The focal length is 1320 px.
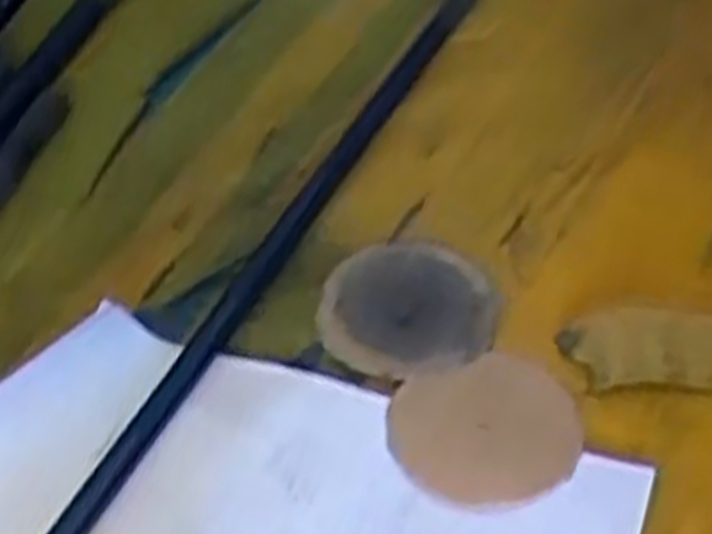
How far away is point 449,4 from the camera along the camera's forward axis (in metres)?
0.551

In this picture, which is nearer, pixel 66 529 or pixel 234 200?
pixel 66 529

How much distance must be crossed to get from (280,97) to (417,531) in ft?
0.671

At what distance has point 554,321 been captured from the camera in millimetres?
443

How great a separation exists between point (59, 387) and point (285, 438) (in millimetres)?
72

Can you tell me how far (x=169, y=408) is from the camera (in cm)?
42.4

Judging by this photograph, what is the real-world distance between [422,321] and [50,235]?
0.137 metres

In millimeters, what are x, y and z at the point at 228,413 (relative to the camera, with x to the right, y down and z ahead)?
(-40, 47, 421)

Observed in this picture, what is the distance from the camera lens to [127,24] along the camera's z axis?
535 millimetres

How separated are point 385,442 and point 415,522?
0.092 ft

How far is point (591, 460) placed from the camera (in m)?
0.400

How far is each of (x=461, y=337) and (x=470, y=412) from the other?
31 mm

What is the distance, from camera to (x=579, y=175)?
476 millimetres

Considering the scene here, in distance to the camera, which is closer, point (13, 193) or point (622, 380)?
point (622, 380)

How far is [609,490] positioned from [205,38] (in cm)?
25.4

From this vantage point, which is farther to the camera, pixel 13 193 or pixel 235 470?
pixel 13 193

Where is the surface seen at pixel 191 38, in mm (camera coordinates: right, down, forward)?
(-67, -93, 535)

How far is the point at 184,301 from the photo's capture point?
0.450 metres

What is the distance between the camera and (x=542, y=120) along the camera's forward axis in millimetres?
490

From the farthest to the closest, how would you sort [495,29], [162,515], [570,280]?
1. [495,29]
2. [570,280]
3. [162,515]

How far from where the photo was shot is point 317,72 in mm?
535

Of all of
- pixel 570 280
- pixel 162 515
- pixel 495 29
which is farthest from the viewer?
pixel 495 29

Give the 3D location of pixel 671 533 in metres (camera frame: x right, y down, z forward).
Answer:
(0.093, 0.078, 0.388)
